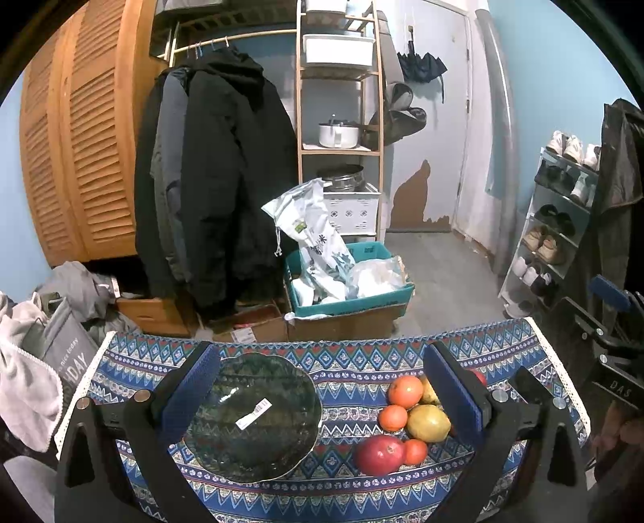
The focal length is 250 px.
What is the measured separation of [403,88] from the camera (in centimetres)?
70.3

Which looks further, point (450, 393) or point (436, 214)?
point (436, 214)

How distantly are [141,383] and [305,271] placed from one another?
52.6 centimetres

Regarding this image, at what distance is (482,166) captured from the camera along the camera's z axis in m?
1.414

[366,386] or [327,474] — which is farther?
[366,386]

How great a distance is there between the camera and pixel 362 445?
0.279 m

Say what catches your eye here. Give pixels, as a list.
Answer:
- dark glass plate [258,419]

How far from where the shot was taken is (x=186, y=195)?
53.1 centimetres

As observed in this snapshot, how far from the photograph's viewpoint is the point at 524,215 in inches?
43.21

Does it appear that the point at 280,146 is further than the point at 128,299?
No

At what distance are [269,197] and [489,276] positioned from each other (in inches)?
57.17

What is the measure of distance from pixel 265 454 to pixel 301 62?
103.2 cm

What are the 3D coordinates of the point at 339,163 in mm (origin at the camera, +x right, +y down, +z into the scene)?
(89, -488, 1044)

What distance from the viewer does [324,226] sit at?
0.760 m

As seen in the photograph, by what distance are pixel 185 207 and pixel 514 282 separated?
1510mm

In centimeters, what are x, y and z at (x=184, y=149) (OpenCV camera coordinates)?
(-33.8, -30.4, 49.4)

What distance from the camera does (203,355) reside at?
91mm

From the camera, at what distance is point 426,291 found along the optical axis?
1.240m
